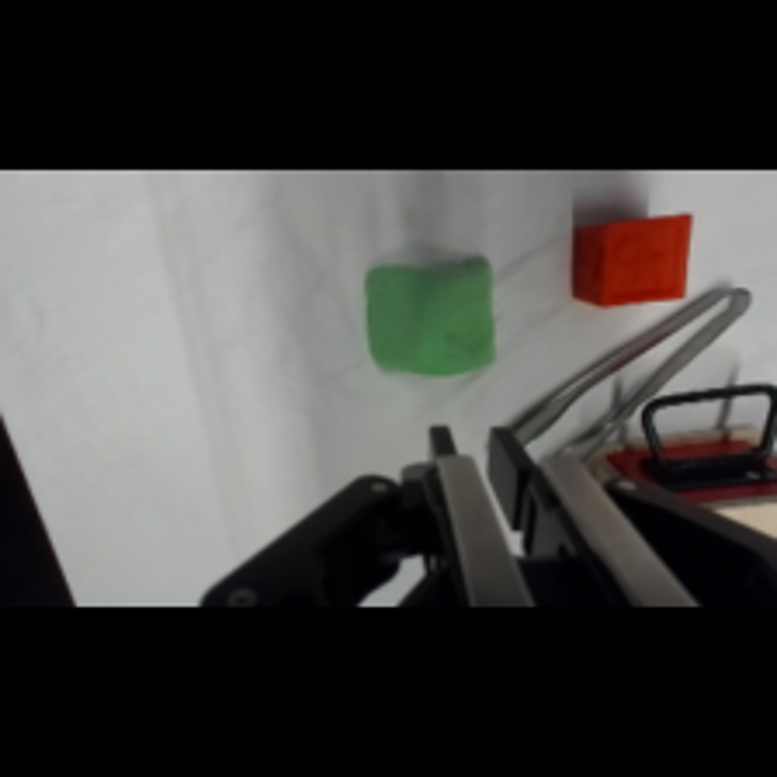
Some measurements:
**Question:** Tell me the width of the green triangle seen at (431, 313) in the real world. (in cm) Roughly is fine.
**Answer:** about 10 cm

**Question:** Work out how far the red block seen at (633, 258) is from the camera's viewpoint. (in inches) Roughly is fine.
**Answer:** about 11 in

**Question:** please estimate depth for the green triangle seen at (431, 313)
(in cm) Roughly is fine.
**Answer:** about 29 cm

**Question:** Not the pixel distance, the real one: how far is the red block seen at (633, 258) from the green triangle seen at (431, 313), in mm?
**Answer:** about 139 mm

